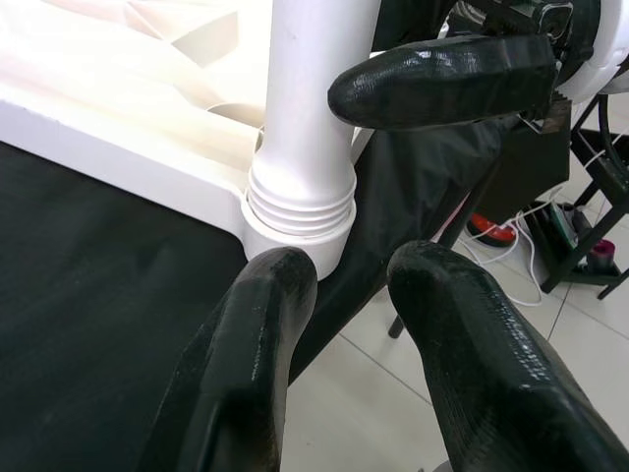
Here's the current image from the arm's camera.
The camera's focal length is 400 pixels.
Query: Find the distance between point (x=72, y=289) and the camera.
Result: ~199 millimetres.
Query: Kindly provide the distance between point (x=323, y=138) and point (x=40, y=172).
Result: ~199 millimetres.
Query: Estimate the distance between the camera and point (x=398, y=163).
Result: ~327 millimetres.
